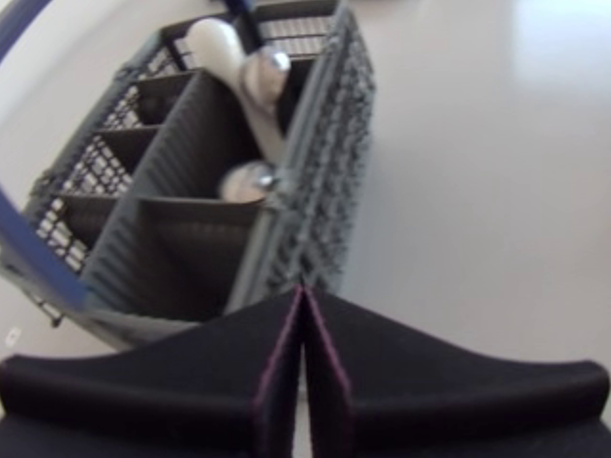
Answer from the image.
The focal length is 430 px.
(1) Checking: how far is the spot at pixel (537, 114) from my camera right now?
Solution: The spot at pixel (537, 114) lies at roughly 30.1 cm from the camera.
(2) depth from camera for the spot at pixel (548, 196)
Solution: The scene depth at the spot at pixel (548, 196) is 26.0 cm.
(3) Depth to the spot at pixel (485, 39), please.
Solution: The distance from the camera to the spot at pixel (485, 39) is 37.1 cm.
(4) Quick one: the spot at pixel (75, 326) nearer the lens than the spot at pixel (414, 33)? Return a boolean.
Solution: true
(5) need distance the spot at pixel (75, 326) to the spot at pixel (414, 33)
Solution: The distance from the spot at pixel (75, 326) to the spot at pixel (414, 33) is 41.6 cm.
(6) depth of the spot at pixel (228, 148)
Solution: The camera is separated from the spot at pixel (228, 148) by 25.8 cm.
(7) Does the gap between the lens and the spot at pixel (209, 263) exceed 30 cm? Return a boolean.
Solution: false
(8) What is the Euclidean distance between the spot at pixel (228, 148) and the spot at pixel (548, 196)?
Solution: As the crow flies, the spot at pixel (228, 148) to the spot at pixel (548, 196) is 21.3 cm.
